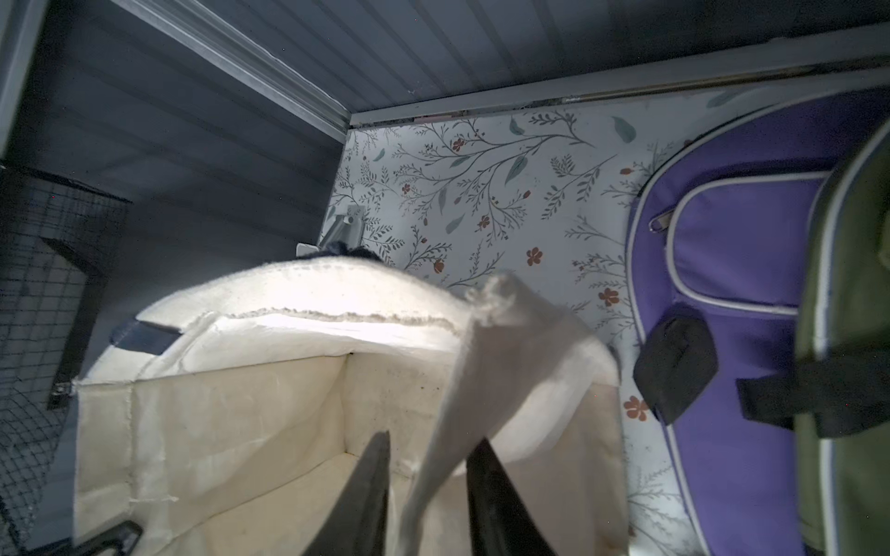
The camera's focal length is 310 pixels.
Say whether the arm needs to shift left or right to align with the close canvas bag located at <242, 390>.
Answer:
Left.
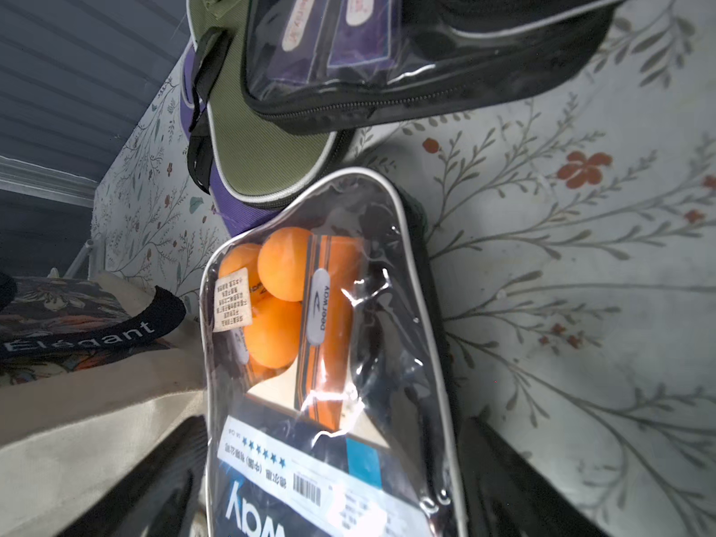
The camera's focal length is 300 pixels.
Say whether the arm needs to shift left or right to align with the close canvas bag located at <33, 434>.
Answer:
Left.
